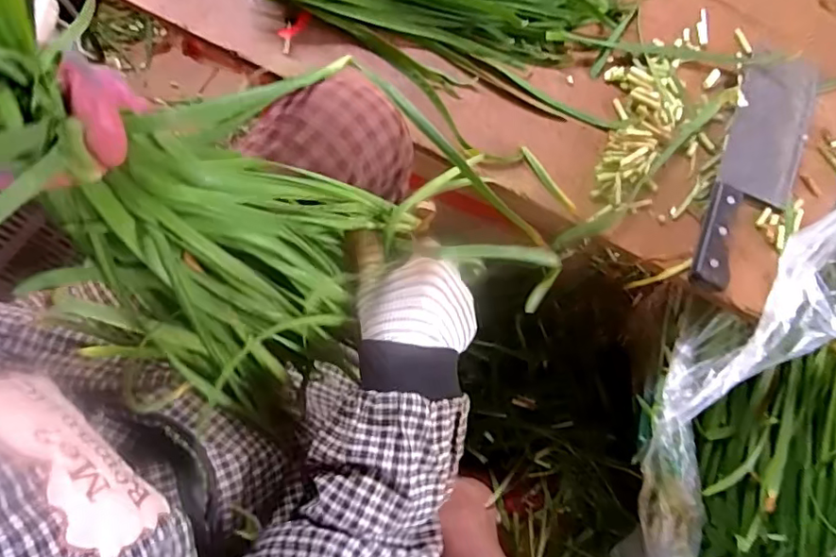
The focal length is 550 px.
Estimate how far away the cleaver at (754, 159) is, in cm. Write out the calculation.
Opposite edges: (784, 57), (723, 290)
Physical span ≈ 21.7 cm
Span in pixels = √((784 − 723)² + (290 − 57)²) = 241 px
Depth = focal length × physical span / span in pixels = 550 × 21.7 / 241 = 49.5 cm
